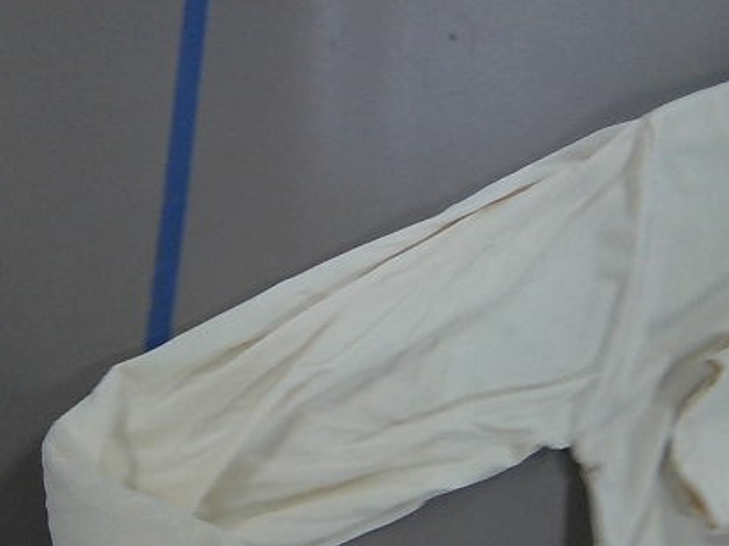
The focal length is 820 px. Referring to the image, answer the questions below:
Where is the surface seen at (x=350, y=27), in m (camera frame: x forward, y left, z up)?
(0.379, 0.007, 0.111)

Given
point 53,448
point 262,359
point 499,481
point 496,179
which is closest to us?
point 53,448

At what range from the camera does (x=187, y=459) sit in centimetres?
31.0

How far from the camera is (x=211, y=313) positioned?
33.4cm

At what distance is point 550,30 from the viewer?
0.414m

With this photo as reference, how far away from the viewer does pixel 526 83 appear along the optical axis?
0.404m

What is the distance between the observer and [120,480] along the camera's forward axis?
0.297m

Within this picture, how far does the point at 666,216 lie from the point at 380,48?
16.5cm

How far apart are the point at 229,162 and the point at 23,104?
8.4 centimetres

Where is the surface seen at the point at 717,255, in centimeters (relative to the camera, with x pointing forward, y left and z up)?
(42.2, -17.7, 0.8)

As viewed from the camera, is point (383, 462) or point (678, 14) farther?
point (678, 14)

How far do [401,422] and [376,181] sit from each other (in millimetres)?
107

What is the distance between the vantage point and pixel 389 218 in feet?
1.208

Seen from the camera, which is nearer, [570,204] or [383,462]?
[383,462]

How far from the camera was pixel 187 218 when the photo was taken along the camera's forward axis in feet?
1.110

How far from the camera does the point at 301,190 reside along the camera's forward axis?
35.7 cm

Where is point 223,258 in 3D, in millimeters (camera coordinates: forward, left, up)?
(340, 59, 6)

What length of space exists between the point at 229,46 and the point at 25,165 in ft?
0.330

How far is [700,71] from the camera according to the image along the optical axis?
0.440 m

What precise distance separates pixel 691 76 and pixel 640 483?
0.691ft

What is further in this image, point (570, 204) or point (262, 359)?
point (570, 204)

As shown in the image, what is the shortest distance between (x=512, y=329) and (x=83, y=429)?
192 millimetres

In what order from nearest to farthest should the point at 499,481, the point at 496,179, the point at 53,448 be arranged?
the point at 53,448, the point at 499,481, the point at 496,179
